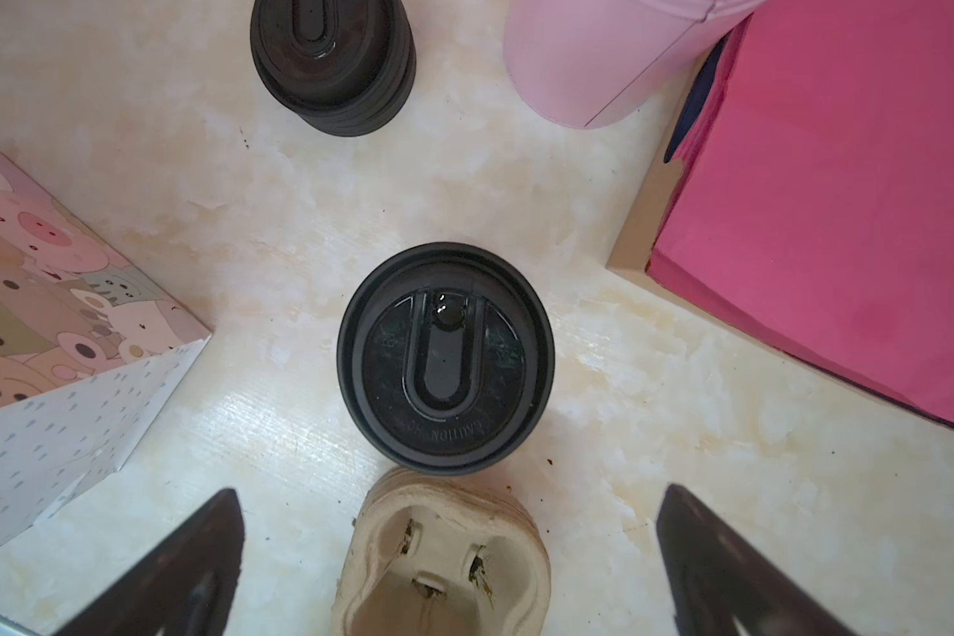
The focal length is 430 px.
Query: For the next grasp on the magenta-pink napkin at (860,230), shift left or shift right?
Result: Right
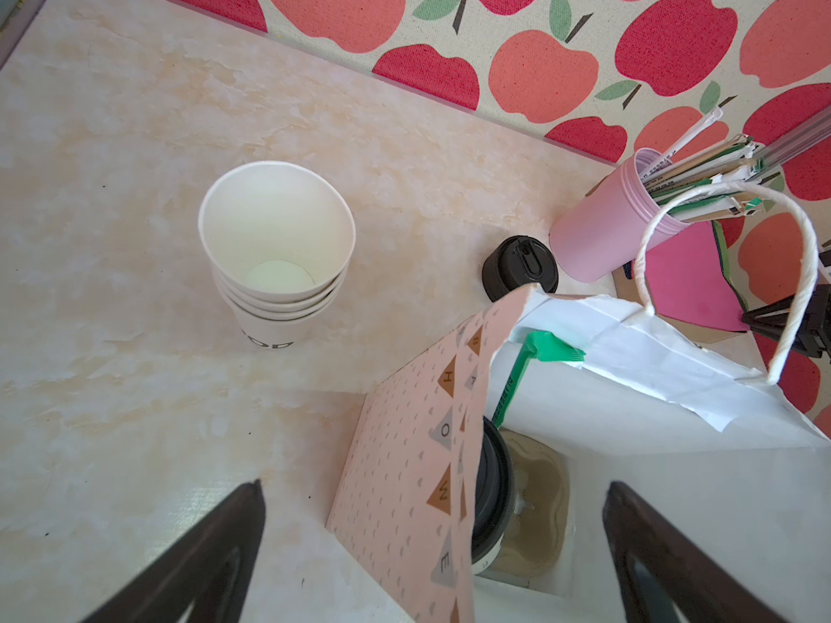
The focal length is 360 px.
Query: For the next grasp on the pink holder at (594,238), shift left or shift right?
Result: Right
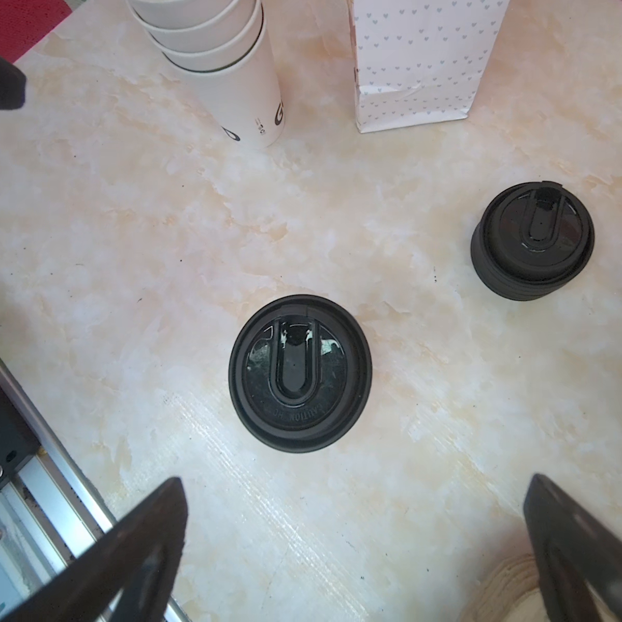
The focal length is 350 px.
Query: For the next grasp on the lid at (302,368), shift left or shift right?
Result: Left
